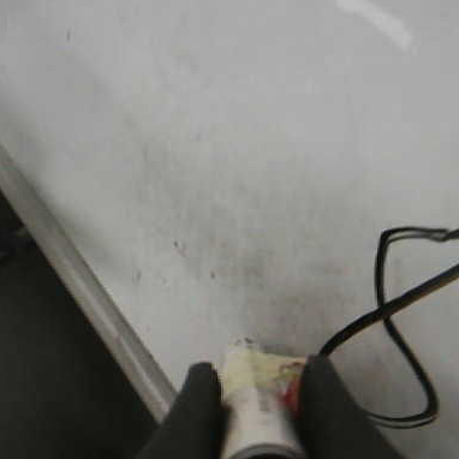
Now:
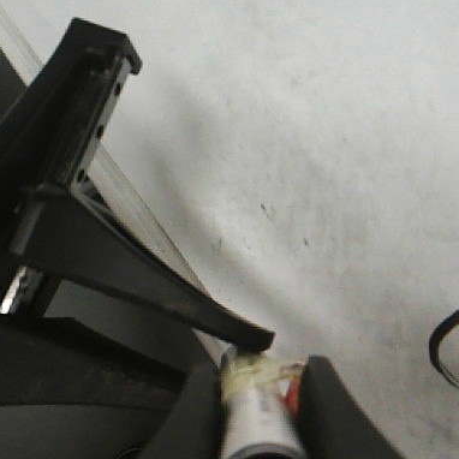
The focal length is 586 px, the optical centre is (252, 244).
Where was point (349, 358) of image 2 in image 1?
hidden
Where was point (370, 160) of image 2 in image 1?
[263, 204]
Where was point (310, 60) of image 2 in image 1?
[211, 117]
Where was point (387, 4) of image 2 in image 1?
[271, 72]
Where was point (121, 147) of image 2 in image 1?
[52, 192]
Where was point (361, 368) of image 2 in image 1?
hidden
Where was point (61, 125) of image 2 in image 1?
moved
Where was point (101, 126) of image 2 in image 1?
moved
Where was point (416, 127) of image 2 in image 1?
[297, 176]
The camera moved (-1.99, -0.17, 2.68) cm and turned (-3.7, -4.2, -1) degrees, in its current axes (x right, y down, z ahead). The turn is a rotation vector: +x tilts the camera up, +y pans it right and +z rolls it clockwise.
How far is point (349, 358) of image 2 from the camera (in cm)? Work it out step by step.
Same point in image 1: hidden, so can't triangulate
Estimated depth ≈ 23.1 cm
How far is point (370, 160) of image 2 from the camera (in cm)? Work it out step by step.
Same point in image 1: (263, 204)
Lens distortion: small
Without the rotation = (263, 204) rotated by (3.7, 4.2, 1) degrees = (307, 166)
Shift in x = 307 − 370 = -63 px
Pixels from centre = 307 − 252 = 55 px
Depth = (focal length × move right − pixels from centre × move ahead) / shift = (586 × (-1.99) − 55 × 2.68) / (-63) = (-1166.14 − 147.4) / (-63) = -1313.54 / (-63) = 20.8 cm
